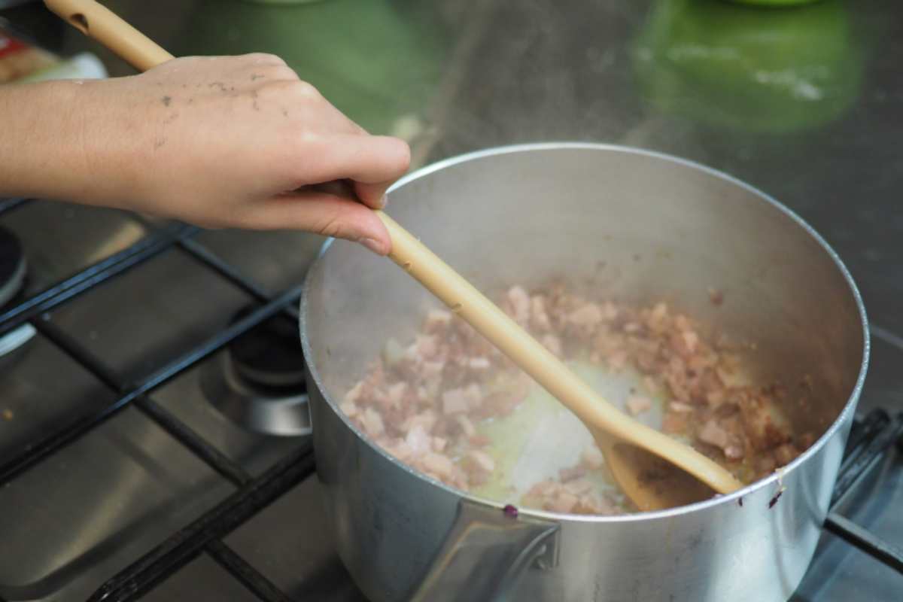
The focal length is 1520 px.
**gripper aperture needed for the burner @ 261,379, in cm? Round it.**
Somewhere near 6 cm.

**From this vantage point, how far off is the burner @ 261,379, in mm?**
746 mm from the camera.

